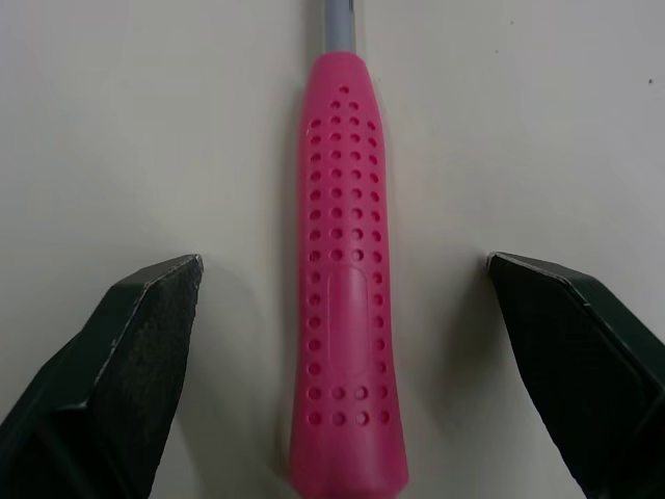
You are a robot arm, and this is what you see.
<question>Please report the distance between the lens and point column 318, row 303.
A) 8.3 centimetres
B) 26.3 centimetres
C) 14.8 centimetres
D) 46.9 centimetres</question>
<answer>A</answer>
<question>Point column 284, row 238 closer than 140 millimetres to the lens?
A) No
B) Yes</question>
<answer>B</answer>
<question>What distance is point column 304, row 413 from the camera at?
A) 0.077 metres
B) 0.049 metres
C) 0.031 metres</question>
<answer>A</answer>
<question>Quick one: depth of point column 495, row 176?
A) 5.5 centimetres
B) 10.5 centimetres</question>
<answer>B</answer>
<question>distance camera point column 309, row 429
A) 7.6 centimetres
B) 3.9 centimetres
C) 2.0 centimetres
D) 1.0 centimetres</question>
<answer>A</answer>
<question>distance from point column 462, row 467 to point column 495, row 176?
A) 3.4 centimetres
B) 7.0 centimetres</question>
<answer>B</answer>
